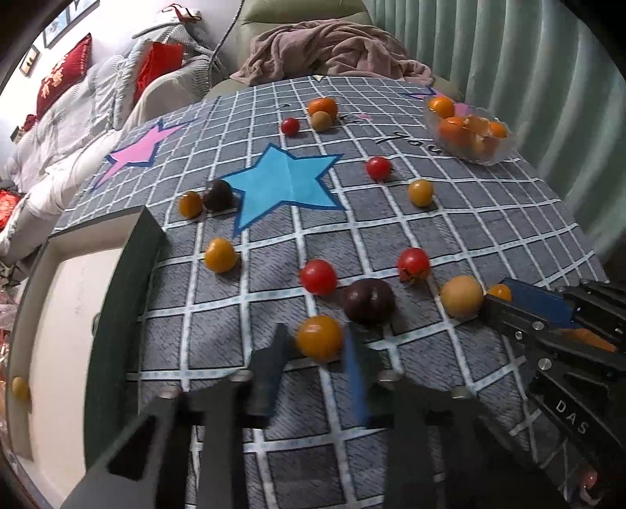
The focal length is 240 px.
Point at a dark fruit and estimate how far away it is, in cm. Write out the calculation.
Pixel: (368, 299)
Edges: (344, 301), (395, 301)
Apparent span = 395 - 344 = 51 px
Physical span: about 2.6 cm
Distance from the camera = focal length * physical span / apparent span = 240 * 2.6 / 51 = 12.2 cm
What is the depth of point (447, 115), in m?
0.21
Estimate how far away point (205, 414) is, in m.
0.06
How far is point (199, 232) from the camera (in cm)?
17.6
